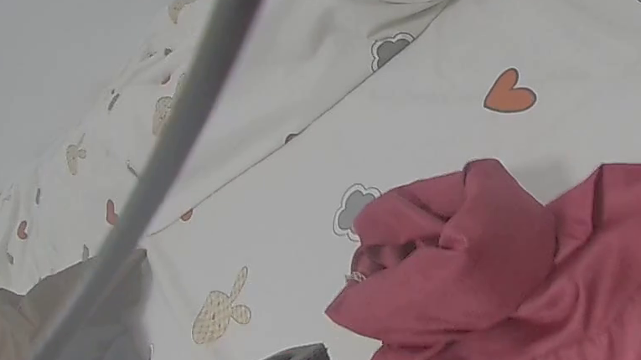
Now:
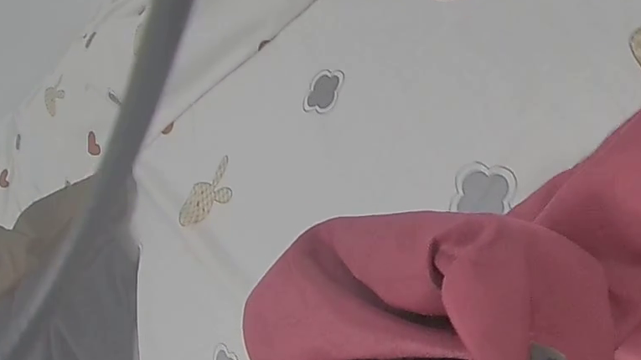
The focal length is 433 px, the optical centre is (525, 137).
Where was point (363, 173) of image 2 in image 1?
hidden
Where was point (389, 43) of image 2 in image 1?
[435, 161]
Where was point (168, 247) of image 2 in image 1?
[181, 357]
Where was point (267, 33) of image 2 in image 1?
[295, 126]
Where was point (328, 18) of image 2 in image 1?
[364, 117]
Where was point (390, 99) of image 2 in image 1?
hidden
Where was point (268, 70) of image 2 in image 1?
[294, 171]
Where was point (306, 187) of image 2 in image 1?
[335, 330]
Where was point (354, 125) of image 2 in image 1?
hidden
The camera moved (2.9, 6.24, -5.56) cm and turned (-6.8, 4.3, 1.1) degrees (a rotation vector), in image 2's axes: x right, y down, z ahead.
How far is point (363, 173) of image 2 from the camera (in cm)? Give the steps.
Same point in image 1: hidden, so can't triangulate
Depth by eye ≈ 31.1 cm
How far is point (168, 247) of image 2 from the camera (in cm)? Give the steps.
Same point in image 1: (181, 357)
Lens distortion: too large to triangulate
Depth by eye ≈ 37.1 cm
